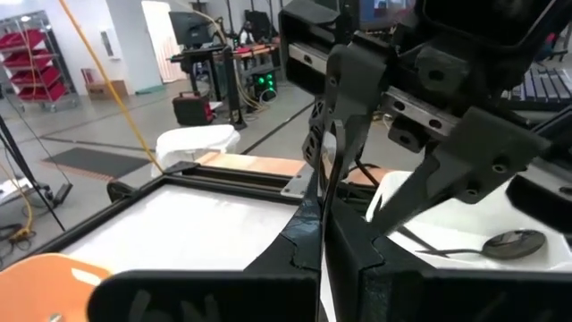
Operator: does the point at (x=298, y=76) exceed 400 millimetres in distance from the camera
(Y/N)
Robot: N.
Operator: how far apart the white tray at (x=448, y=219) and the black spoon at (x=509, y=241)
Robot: Approximately 7.2 centimetres.
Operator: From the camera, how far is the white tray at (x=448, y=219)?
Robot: Approximately 39.9 centimetres.
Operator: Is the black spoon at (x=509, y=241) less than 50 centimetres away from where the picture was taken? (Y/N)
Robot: Y.
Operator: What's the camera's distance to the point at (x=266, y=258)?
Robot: Approximately 6.2 centimetres.
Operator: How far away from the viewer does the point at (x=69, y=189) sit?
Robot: Approximately 259.5 centimetres.
